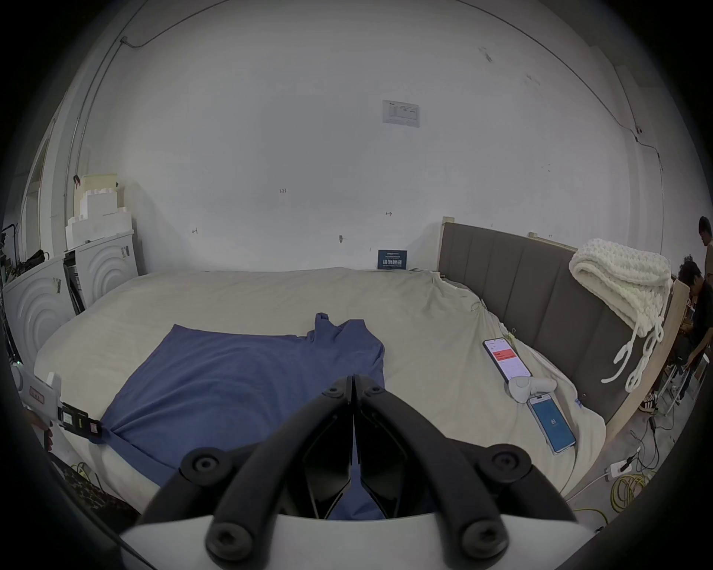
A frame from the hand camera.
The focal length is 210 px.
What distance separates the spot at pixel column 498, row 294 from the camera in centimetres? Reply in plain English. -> Close to 63.2 cm.
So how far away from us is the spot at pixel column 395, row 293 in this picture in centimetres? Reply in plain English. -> Approximately 84.4 cm.
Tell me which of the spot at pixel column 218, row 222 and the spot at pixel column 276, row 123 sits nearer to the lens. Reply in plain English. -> I'd say the spot at pixel column 276, row 123.
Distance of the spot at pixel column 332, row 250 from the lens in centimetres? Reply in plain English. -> It's about 121.6 cm away.
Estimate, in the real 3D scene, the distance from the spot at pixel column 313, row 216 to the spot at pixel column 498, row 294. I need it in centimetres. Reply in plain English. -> Around 99.2 cm, point to point.
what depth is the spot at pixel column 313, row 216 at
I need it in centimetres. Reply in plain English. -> Around 114.1 cm.
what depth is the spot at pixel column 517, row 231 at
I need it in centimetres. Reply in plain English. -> 123.8 cm or so.
